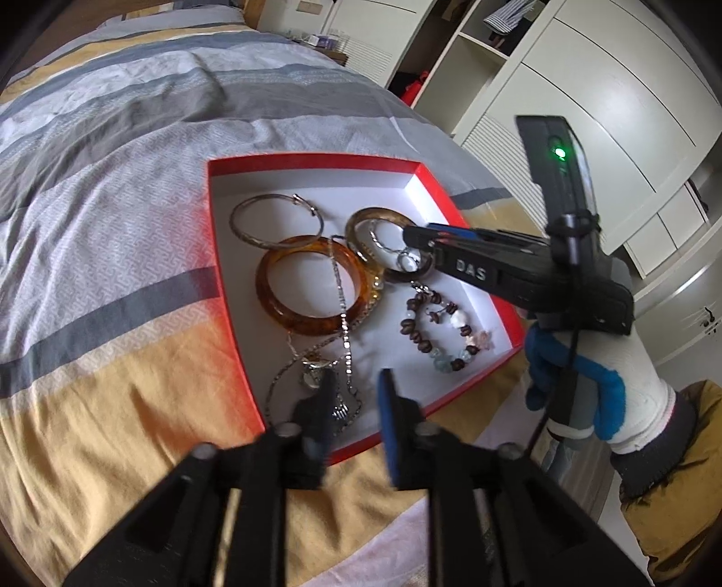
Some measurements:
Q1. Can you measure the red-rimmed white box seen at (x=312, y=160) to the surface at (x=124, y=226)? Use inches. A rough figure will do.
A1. About 6 in.

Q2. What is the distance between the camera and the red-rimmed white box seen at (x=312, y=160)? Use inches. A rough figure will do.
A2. About 8 in.

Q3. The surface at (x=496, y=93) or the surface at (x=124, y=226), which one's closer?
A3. The surface at (x=124, y=226).

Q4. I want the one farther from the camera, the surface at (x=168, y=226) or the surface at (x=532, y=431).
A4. The surface at (x=532, y=431).

